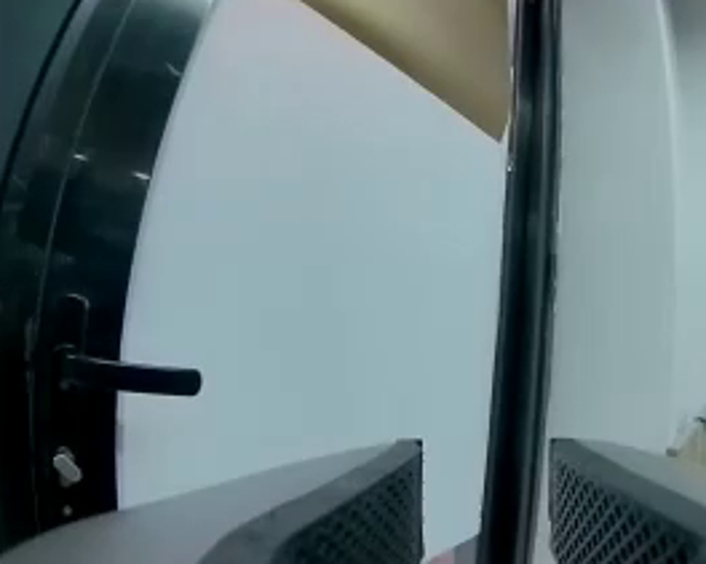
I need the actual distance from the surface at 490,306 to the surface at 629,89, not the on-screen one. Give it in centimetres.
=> Approximately 67.1 centimetres.
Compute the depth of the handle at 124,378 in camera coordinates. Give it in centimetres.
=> I'd estimate 34.3 centimetres.
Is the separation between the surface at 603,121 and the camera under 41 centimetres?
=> No.
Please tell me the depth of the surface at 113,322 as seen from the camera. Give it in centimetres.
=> Looks like 37.7 centimetres.
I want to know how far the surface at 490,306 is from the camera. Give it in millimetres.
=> Maybe 789 millimetres.
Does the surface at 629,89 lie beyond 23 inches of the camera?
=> Yes.
